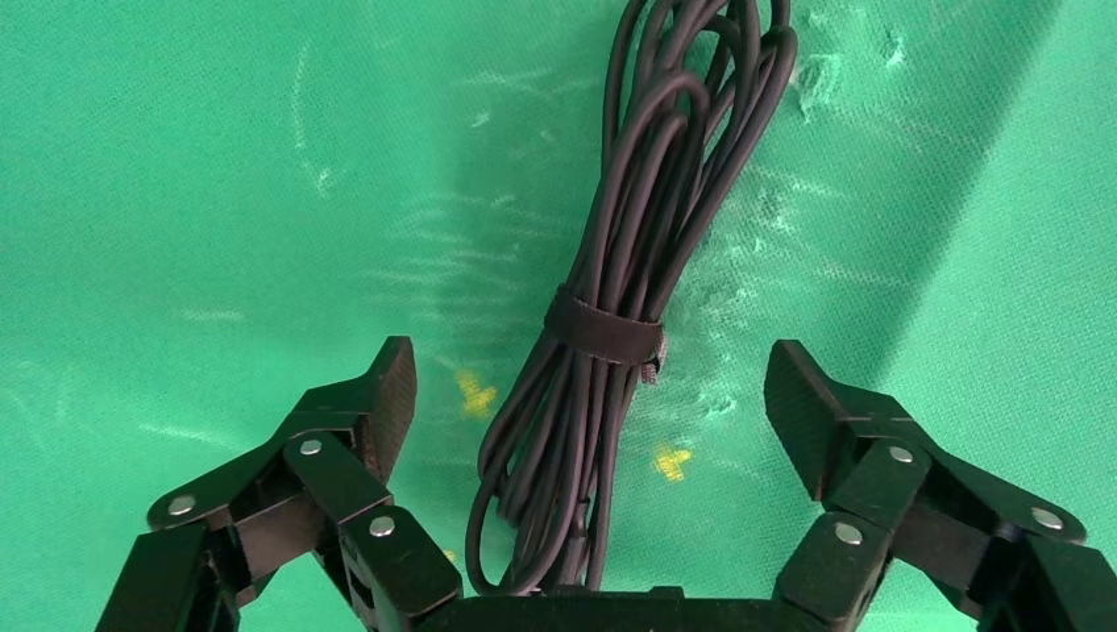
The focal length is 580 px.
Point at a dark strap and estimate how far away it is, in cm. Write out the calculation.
Pixel: (603, 328)
Edge pixels: (549, 310), (657, 352)
Span in the image = √((657 - 549)² + (352 - 310)²) = 116 px
True span ≈ 2.9 cm
Distance from the camera = focal length × true span / span in the image = 580 × 2.9 / 116 = 14.5 cm
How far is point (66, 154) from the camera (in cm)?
16.6
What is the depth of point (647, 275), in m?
0.14
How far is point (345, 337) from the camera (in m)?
0.17
